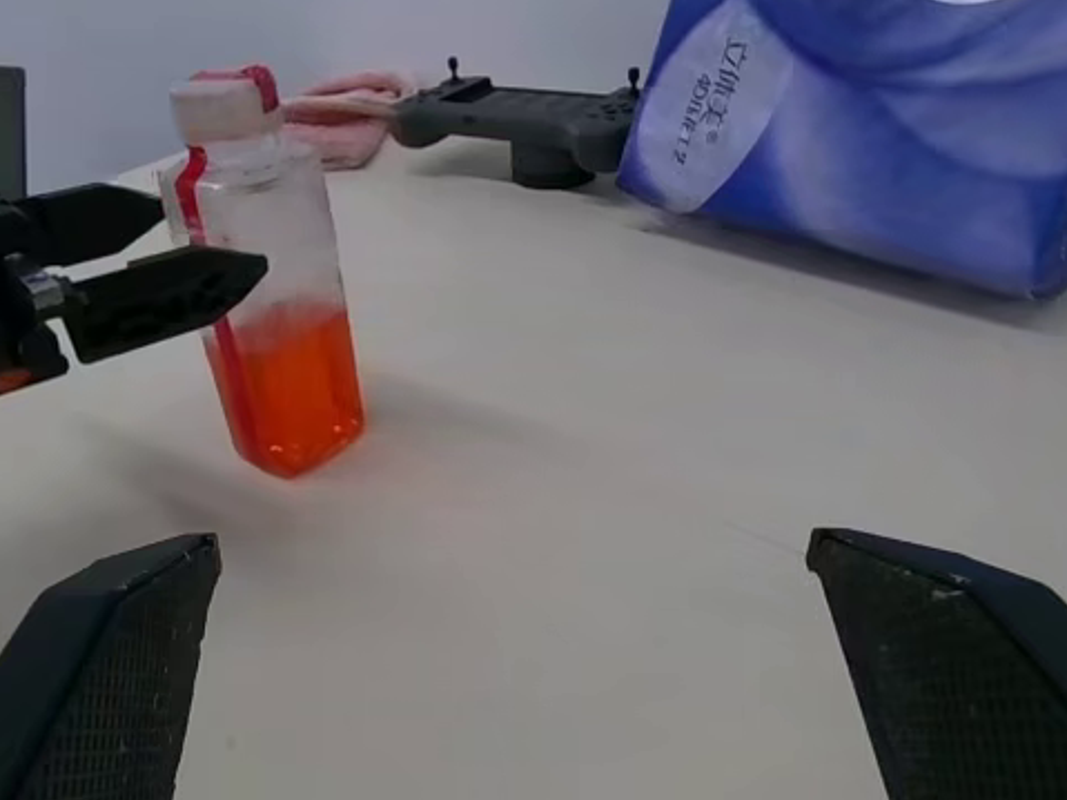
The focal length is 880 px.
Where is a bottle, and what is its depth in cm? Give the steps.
Pixel: (272, 279)
Endpoints: (224, 71), (305, 473)
Apparent span = sqrt((305 - 224)**2 + (473 - 71)**2) = 410 px
Actual span ~ 16.2 cm
Depth = focal length * actual span / apparent span = 880 * 16.2 / 410 = 34.8 cm
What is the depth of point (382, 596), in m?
0.319
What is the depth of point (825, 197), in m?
0.460
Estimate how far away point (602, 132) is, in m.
0.585
